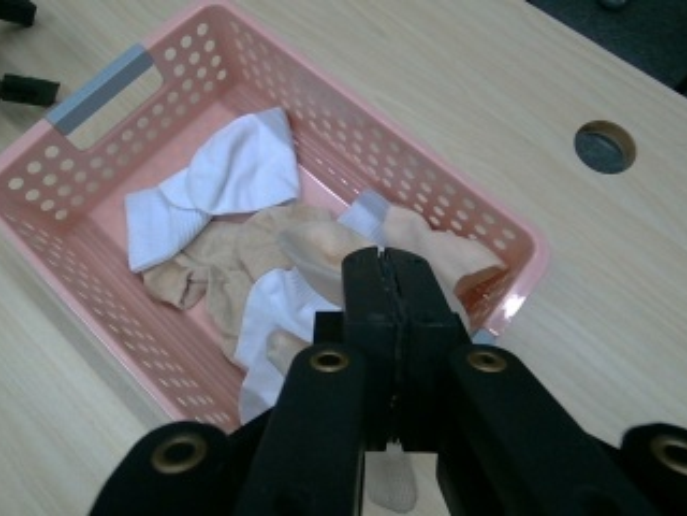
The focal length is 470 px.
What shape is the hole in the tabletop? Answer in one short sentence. The hole in the tabletop is round.
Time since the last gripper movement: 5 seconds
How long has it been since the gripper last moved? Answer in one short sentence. It has been 5 seconds since the gripper last moved.
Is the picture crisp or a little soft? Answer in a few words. A little soft
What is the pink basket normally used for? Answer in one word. Storage
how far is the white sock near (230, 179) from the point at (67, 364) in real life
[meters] roughly 0.176 m
